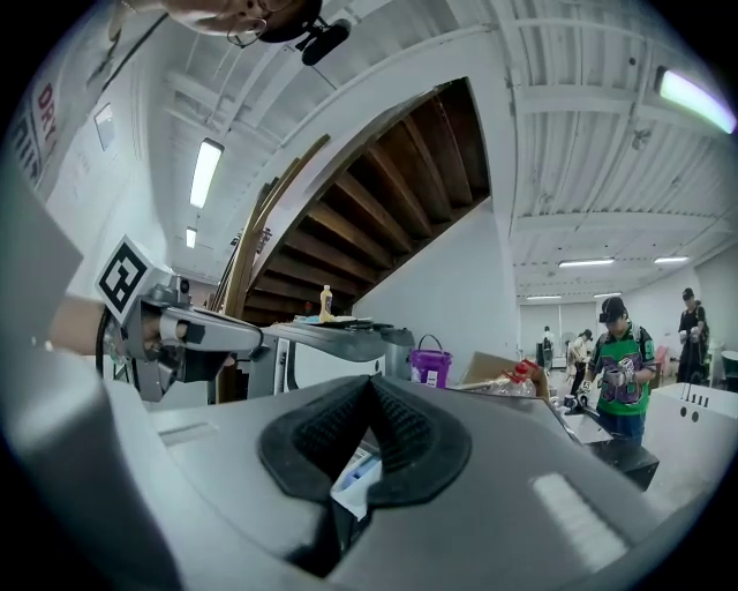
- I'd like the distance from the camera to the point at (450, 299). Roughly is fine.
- The depth is 1.6 m.
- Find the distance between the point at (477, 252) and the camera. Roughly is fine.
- 1.5 m, roughly.
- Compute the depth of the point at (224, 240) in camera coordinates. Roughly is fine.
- Approximately 2.8 m.
